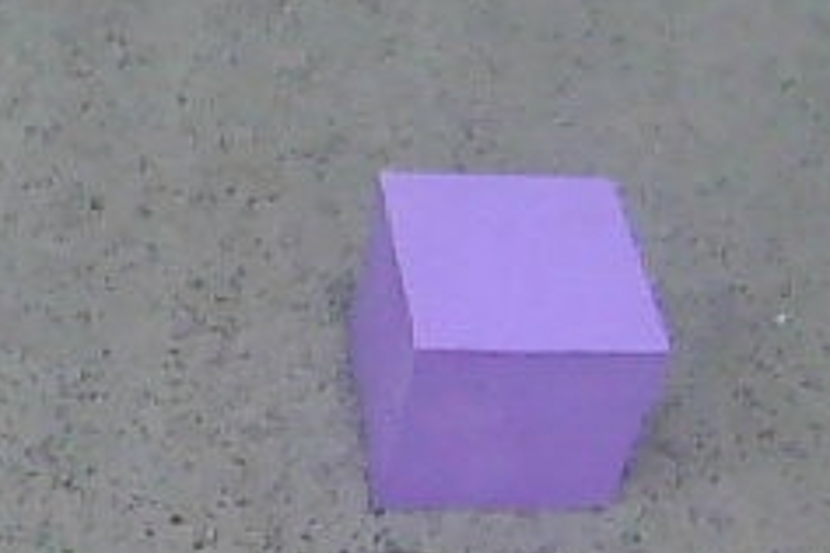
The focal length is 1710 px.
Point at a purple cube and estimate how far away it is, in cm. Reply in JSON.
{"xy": [509, 341], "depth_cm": 38.6}
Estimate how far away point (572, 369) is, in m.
0.39
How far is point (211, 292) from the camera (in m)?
0.47
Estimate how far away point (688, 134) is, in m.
0.55
